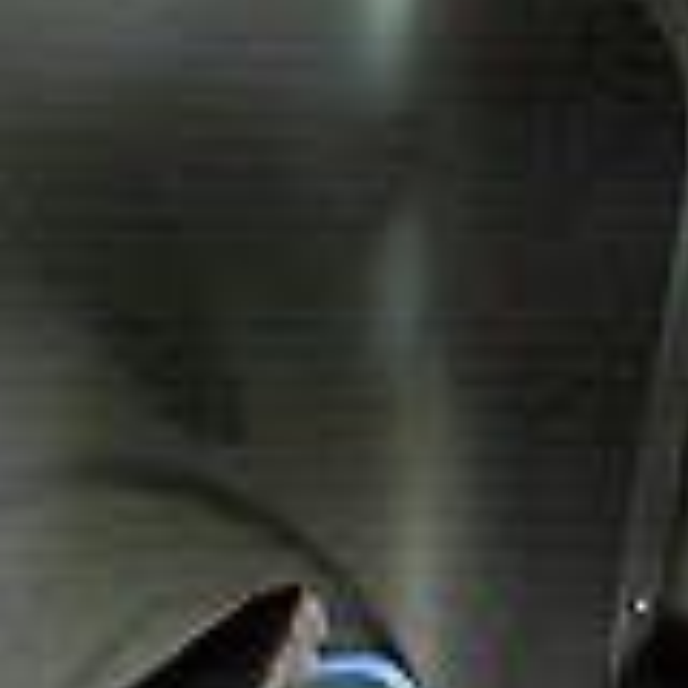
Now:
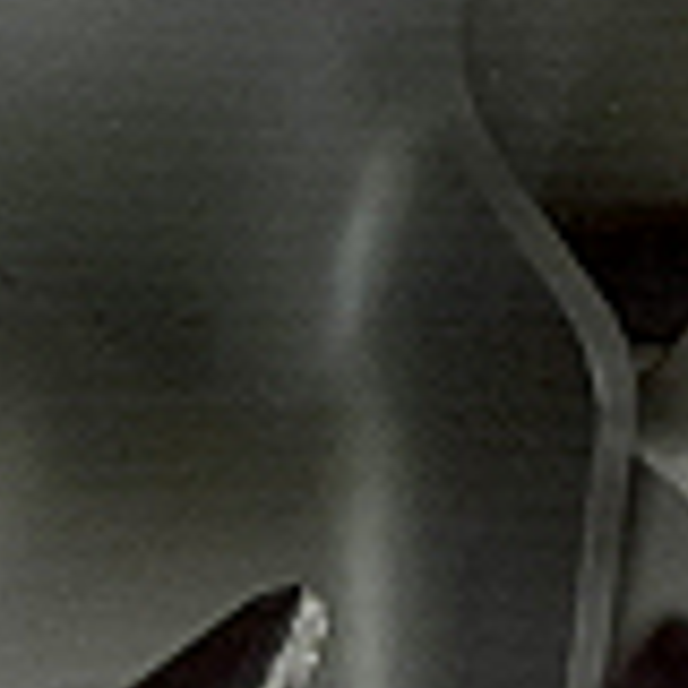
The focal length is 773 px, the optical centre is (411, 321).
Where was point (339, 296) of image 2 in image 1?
[367, 8]
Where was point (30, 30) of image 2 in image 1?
out of view
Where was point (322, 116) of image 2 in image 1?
out of view
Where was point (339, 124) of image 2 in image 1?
out of view
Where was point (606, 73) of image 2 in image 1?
out of view
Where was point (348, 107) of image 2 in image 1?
out of view
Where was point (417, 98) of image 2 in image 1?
out of view
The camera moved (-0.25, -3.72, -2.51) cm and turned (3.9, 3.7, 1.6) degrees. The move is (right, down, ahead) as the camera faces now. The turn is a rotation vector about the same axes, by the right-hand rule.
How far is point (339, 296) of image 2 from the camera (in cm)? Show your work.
Match in image 1: (367, 8)
Lens distortion: small
Without the rotation = (367, 8) rotated by (-3.9, -3.7, -1.6) degrees = (311, 68)
Shift in y = 68 - 296 = -228 px
Pixels from centre = 68 - 321 = -253 px
Depth = (focal length * move down - pixels from centre * move ahead) / shift = (773 * (-3.72) - (-253) * (-2.51)) / (-228) = (-2875.56 - 635.03) / (-228) = -3510.59 / (-228) = 15.4 cm
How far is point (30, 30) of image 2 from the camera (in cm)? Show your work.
Match in image 1: out of view, so can't triangulate
Estimated depth: about 11.8 cm
